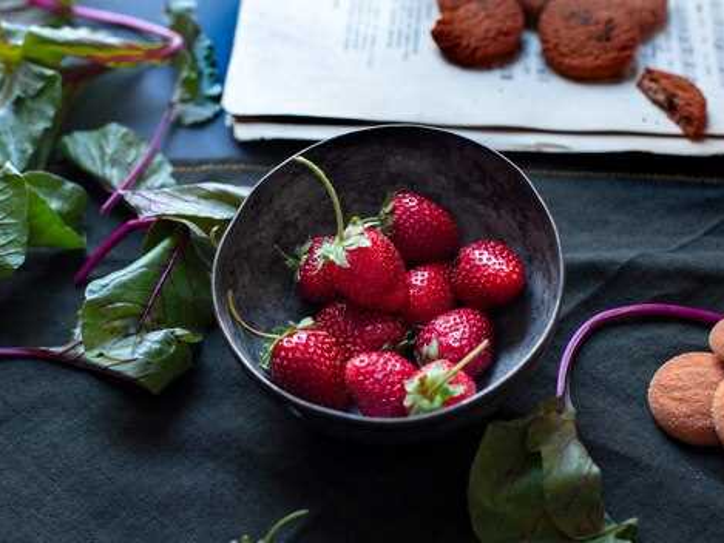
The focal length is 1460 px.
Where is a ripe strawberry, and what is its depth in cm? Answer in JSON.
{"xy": [362, 259], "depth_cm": 54.7}
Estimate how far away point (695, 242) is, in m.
0.63
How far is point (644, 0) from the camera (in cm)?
68.8
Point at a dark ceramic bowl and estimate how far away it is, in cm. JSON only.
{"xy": [362, 193], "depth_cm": 60.4}
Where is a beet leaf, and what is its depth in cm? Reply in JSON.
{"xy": [65, 45], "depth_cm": 66.9}
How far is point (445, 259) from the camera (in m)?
0.59
